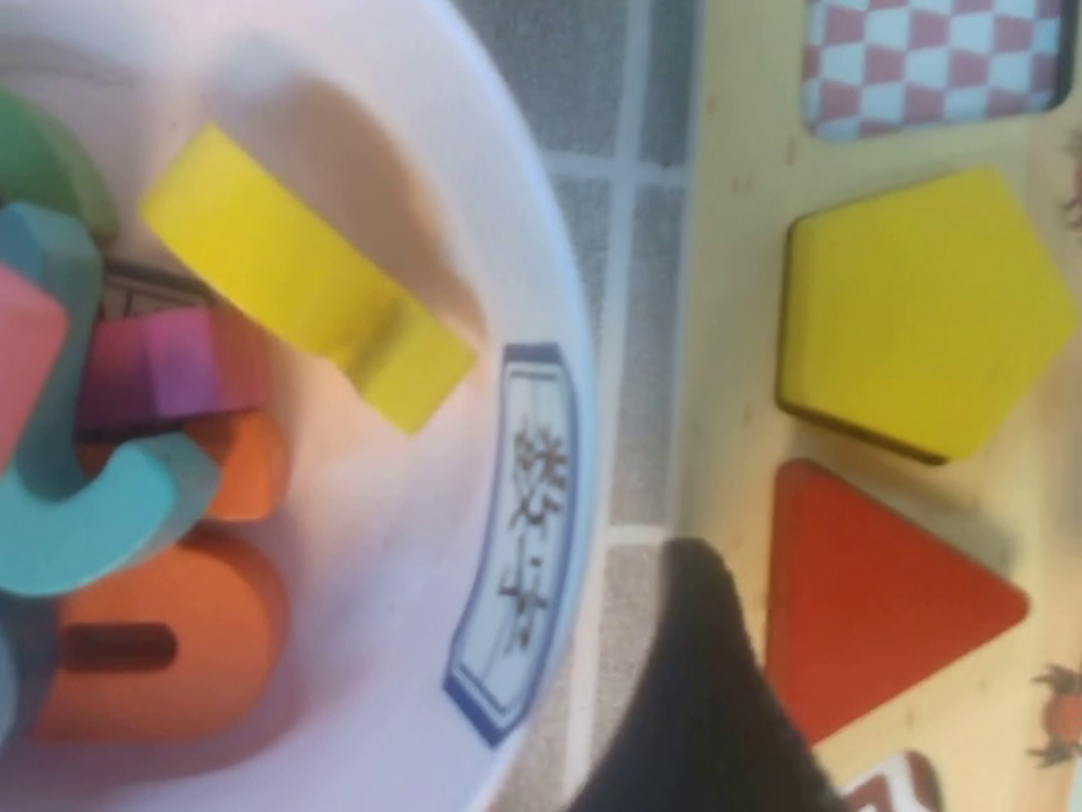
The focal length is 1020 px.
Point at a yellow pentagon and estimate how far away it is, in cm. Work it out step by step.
Position in the image: (913, 312)
Endpoints: (778, 365), (1067, 285)
Span in pixels = sqrt((1067 - 778)^2 + (365 - 285)^2) = 300 px
Actual span: about 3.6 cm
Depth = focal length * actual span / span in pixels = 1020 * 3.6 / 300 = 12.2 cm
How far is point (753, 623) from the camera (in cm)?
13.7
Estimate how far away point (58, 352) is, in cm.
11.1
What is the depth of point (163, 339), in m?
0.117
